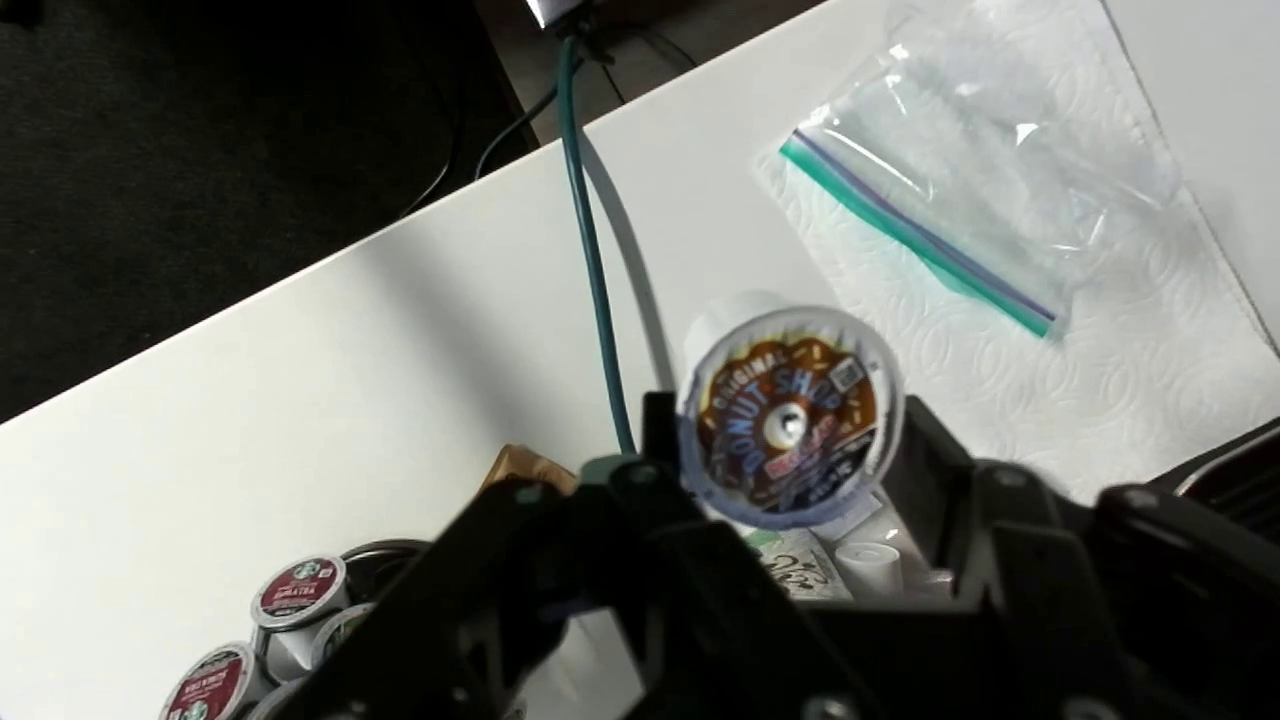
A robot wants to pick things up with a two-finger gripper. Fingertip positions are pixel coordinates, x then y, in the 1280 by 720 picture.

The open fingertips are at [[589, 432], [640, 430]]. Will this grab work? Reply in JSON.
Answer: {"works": false, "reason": "off_balance"}

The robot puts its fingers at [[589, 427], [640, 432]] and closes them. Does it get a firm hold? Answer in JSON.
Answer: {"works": false, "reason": "off_balance"}

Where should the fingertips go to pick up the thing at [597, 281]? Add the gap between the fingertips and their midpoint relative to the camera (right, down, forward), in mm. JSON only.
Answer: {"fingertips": [[579, 297], [629, 289]], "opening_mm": 30, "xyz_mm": [-23, -40, 422]}

